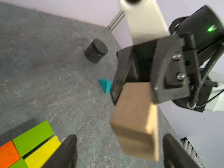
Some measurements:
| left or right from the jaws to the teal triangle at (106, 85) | left |
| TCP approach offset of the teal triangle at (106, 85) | 329 mm |
